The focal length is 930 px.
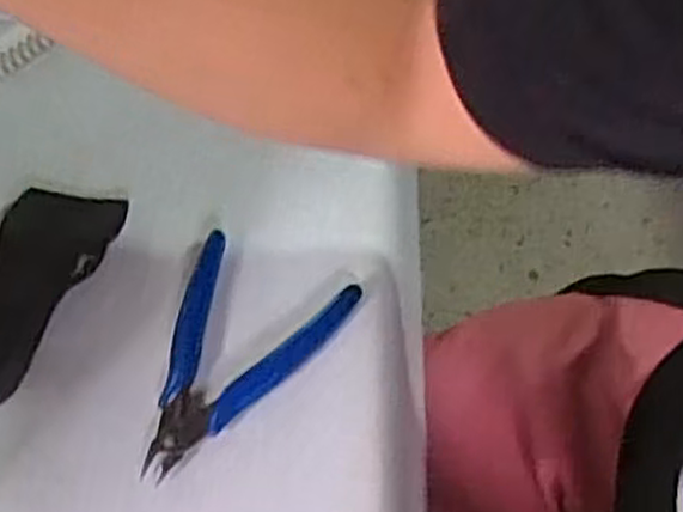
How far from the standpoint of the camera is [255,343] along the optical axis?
1.411 feet

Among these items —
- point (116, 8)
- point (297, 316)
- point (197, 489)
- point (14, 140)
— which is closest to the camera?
point (116, 8)

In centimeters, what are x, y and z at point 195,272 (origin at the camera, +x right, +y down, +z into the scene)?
(-7.1, 0.8, 45.7)

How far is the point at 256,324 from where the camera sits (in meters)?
0.437

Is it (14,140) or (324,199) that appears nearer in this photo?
(324,199)

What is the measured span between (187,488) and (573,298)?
0.943 feet

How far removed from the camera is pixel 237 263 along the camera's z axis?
45.6 cm

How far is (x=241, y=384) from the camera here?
418mm

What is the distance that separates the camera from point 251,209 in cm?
46.6

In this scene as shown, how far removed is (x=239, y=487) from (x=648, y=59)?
0.787 feet

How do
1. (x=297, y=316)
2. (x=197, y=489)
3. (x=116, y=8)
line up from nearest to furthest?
(x=116, y=8) → (x=197, y=489) → (x=297, y=316)

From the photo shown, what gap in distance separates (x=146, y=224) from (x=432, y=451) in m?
0.252

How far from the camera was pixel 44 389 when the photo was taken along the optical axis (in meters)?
0.429

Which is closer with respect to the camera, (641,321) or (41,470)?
(41,470)

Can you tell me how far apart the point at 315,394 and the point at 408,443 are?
0.153ft

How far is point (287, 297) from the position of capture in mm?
442

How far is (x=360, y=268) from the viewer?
17.47 inches

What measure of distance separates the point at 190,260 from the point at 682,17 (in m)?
0.275

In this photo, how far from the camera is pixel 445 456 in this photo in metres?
0.592

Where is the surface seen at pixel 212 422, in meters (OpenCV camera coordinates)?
(-0.057, 0.073, 0.412)

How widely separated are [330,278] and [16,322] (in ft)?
0.497

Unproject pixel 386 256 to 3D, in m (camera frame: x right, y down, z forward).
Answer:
(0.022, 0.000, 0.449)

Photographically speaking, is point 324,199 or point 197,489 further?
point 324,199
